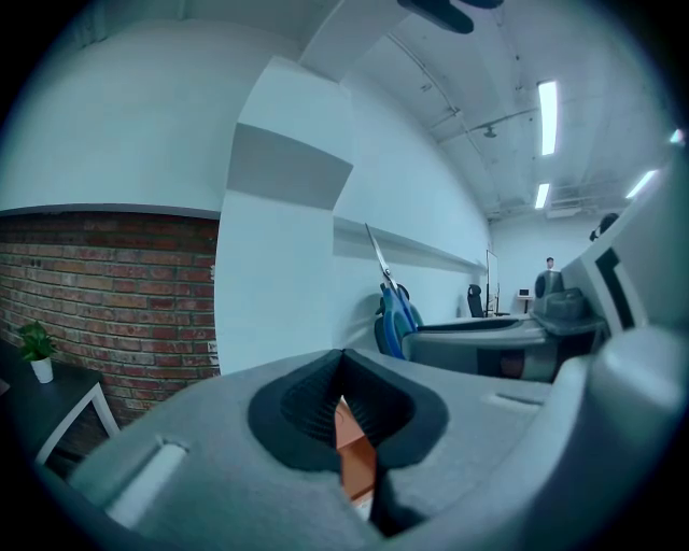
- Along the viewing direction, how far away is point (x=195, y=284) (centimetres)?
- About 51.3 cm
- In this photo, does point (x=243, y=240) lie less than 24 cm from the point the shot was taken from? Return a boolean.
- False
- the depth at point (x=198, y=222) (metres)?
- About 0.512 m
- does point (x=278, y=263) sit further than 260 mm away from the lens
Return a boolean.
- True
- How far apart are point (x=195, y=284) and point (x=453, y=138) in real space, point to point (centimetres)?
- About 297.1 cm
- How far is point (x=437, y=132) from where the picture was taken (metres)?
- About 1.533 m
